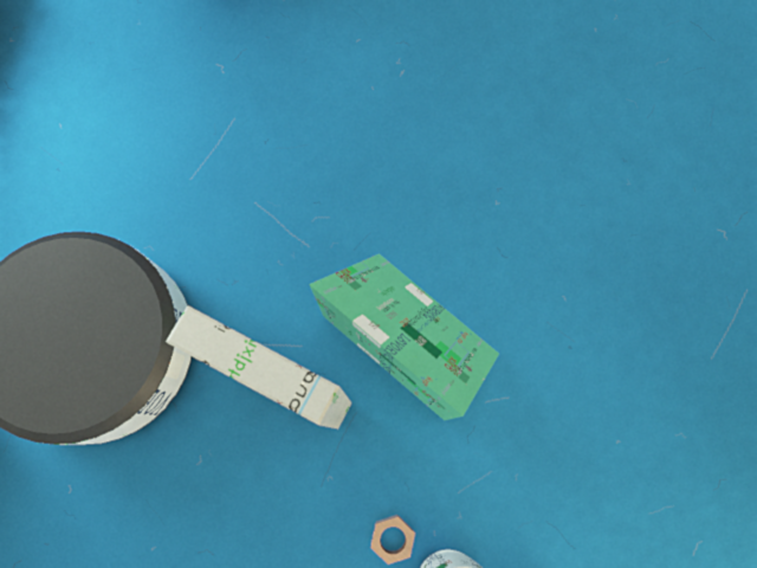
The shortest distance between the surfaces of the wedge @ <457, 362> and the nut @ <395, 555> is 4 cm.
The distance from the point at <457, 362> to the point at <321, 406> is 8 cm.
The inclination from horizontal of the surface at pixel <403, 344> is 60°.
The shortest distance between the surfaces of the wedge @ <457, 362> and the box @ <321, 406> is 2 cm.
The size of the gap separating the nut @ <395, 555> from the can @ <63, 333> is 10 cm.
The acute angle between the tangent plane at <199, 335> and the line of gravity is 90°.
